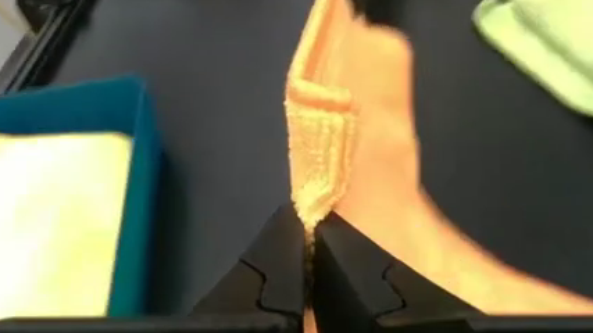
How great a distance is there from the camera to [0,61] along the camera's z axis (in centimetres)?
193.9

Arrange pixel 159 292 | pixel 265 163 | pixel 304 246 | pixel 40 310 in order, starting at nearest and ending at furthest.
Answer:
1. pixel 304 246
2. pixel 40 310
3. pixel 159 292
4. pixel 265 163

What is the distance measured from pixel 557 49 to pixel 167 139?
34.2cm

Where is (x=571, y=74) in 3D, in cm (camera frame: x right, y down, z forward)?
(22.0, -7.5, 37.3)

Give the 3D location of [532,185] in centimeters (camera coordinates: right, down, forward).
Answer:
(16.7, 1.3, 33.1)

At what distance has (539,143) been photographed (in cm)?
35.1

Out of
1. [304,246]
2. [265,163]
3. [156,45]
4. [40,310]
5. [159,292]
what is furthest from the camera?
[156,45]

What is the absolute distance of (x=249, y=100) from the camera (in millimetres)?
410

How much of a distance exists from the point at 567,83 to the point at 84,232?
385 millimetres

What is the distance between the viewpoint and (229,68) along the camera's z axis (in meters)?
0.439

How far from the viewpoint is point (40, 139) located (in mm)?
342

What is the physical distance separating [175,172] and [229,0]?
24.2cm

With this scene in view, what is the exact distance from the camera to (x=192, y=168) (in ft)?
1.219

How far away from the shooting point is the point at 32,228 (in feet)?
0.989

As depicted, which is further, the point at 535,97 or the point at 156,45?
the point at 156,45

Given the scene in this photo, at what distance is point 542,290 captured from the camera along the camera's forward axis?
28.6cm

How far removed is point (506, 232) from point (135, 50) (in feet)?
1.296

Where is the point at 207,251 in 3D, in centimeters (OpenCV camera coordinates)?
(-6.5, 6.2, 32.6)

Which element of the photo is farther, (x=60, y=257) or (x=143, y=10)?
(x=143, y=10)

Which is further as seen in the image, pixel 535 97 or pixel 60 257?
pixel 535 97

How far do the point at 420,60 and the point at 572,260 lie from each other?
20.7 centimetres

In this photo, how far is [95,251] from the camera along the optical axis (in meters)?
0.294

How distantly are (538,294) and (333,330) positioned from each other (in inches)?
9.87
